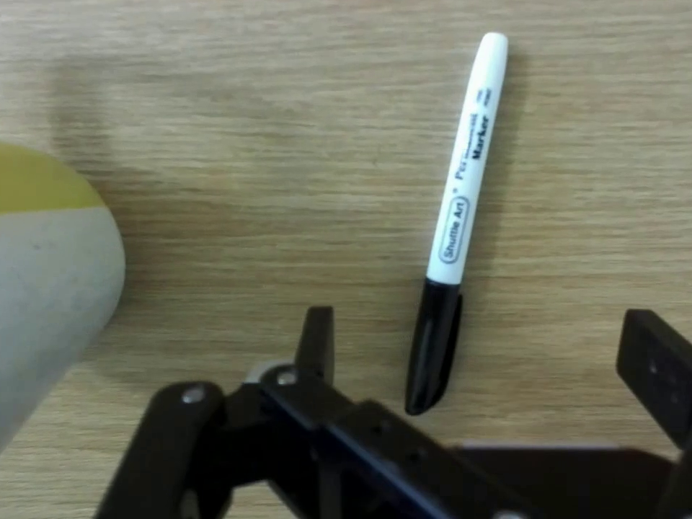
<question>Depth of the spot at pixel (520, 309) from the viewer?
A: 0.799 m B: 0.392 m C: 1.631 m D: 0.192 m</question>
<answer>D</answer>
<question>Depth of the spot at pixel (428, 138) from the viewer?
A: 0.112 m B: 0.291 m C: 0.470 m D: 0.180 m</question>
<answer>D</answer>
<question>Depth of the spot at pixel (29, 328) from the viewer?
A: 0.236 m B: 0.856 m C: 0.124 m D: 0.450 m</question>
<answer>C</answer>
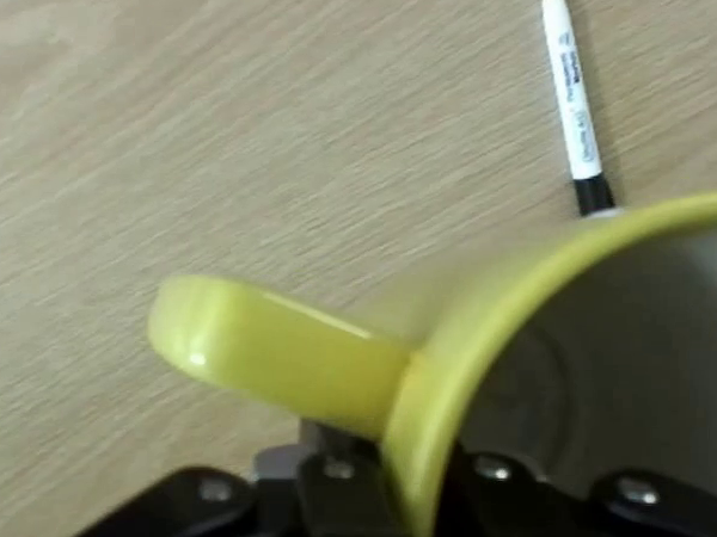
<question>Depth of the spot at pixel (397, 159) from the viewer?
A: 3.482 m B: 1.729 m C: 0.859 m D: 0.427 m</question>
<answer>D</answer>
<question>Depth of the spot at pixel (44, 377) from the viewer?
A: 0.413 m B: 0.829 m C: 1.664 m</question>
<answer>A</answer>
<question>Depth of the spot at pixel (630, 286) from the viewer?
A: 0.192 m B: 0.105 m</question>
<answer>A</answer>
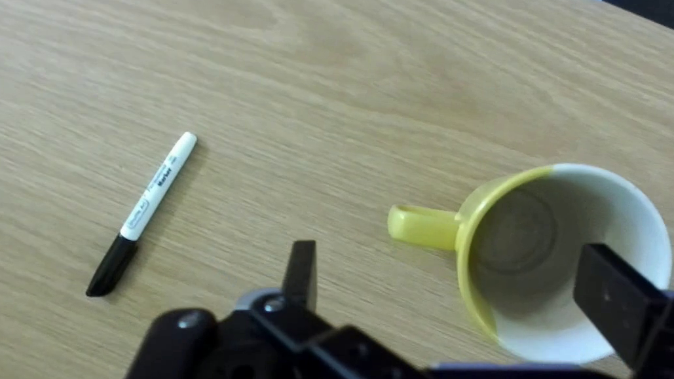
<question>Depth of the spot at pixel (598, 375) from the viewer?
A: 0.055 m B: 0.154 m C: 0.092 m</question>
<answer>C</answer>
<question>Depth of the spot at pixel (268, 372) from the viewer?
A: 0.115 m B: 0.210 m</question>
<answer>A</answer>
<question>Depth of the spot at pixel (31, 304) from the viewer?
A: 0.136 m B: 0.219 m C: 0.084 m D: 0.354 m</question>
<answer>D</answer>
